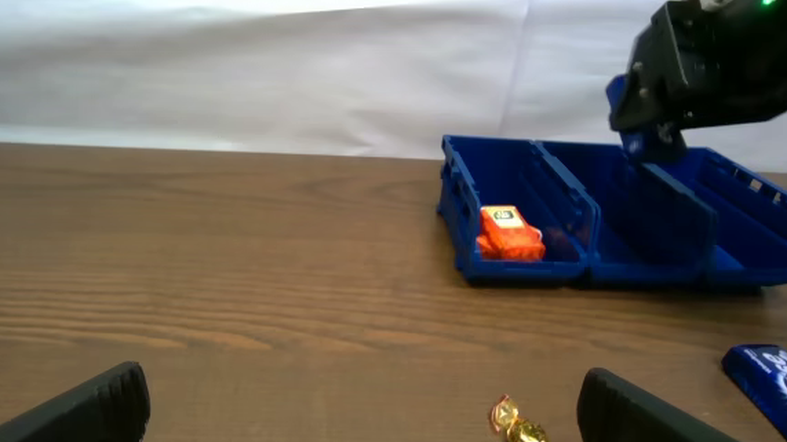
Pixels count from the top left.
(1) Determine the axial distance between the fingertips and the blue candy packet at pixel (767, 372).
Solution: approximately 163 millimeters
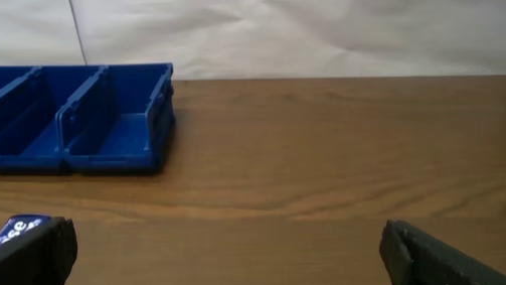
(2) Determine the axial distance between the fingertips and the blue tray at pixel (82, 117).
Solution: approximately 263 millimeters
